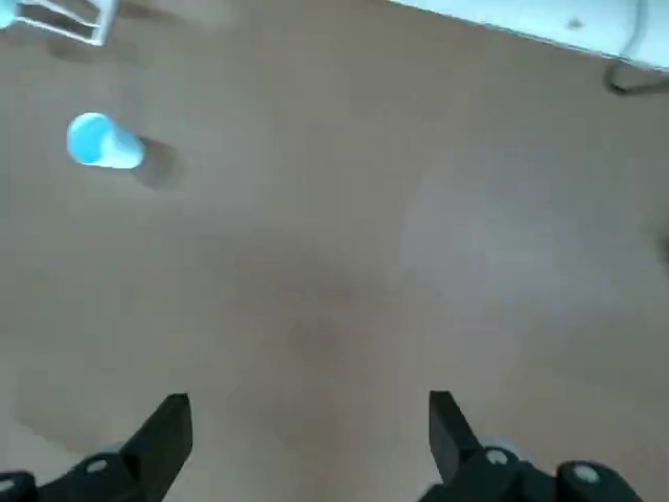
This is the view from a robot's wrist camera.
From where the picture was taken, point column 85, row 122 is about fifty-nine centimetres away.
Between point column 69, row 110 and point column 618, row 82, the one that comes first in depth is point column 618, row 82.
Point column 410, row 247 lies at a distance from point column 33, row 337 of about sixty-seven centimetres.
